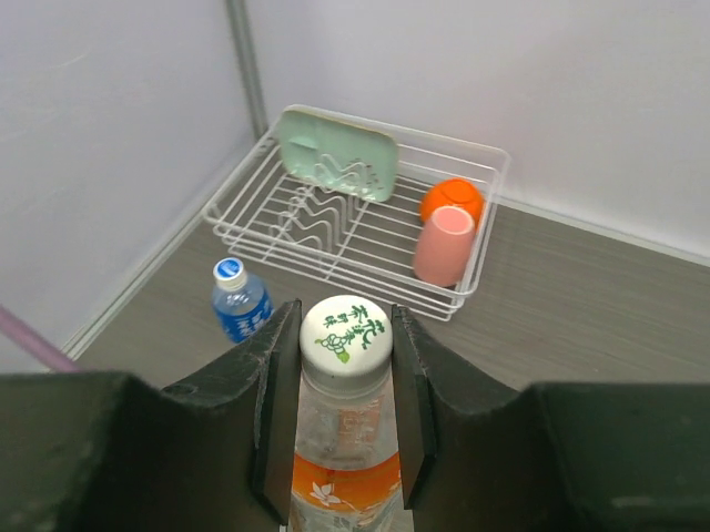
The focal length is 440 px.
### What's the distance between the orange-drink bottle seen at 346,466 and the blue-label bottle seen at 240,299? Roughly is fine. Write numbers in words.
thirty-three centimetres

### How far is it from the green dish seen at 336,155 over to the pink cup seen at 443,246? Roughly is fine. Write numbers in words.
twenty-eight centimetres

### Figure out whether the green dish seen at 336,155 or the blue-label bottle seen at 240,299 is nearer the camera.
the blue-label bottle

